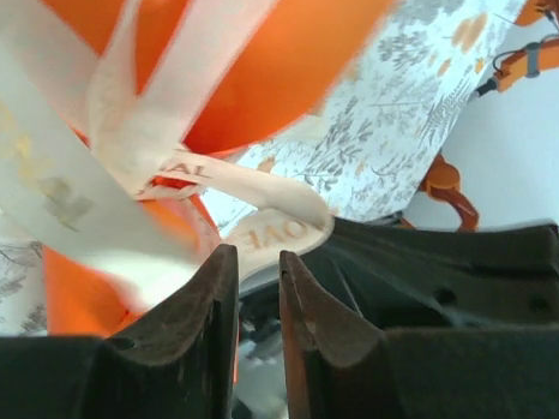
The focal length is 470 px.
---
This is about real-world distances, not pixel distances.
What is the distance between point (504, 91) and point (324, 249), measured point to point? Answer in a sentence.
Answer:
The vector from point (504, 91) to point (324, 249) has a length of 61.4 centimetres.
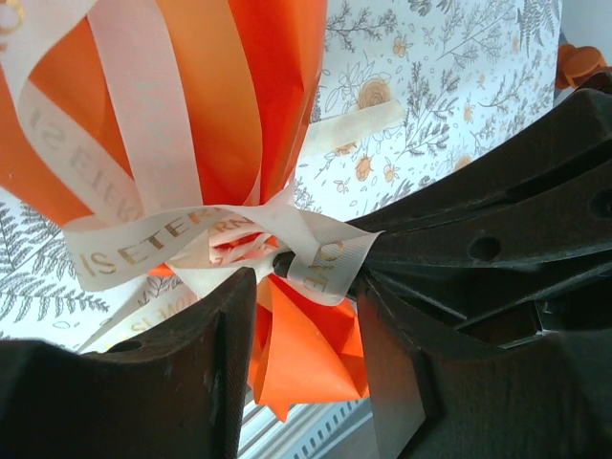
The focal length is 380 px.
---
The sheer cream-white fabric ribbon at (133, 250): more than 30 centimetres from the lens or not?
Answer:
Nope
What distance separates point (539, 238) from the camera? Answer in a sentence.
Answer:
The distance between the lens and point (539, 238) is 10.5 centimetres.
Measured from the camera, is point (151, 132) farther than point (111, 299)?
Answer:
Nope
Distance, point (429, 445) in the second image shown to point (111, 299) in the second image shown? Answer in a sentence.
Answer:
The segment joining point (429, 445) in the second image shown and point (111, 299) in the second image shown has a length of 20.2 centimetres.
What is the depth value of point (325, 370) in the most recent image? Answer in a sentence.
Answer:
From where the picture was taken, point (325, 370) in the most recent image is about 19.1 centimetres away.
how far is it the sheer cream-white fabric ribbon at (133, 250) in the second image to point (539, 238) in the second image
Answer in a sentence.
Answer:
Point (539, 238) in the second image lies at a distance from the sheer cream-white fabric ribbon at (133, 250) in the second image of about 13.5 centimetres.
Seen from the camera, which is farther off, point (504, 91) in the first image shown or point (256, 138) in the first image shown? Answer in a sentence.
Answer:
Between point (256, 138) in the first image shown and point (504, 91) in the first image shown, the one that lies farther from the camera is point (504, 91) in the first image shown.
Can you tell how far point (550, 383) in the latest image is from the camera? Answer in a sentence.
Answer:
From where the picture was taken, point (550, 383) in the latest image is about 3.6 centimetres away.
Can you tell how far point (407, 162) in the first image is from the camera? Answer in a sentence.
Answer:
The depth of point (407, 162) in the first image is 60.3 centimetres.
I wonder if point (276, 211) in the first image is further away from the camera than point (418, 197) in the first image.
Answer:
Nope
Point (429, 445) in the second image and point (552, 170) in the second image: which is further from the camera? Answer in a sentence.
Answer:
Of point (429, 445) in the second image and point (552, 170) in the second image, the camera is farther from point (552, 170) in the second image.
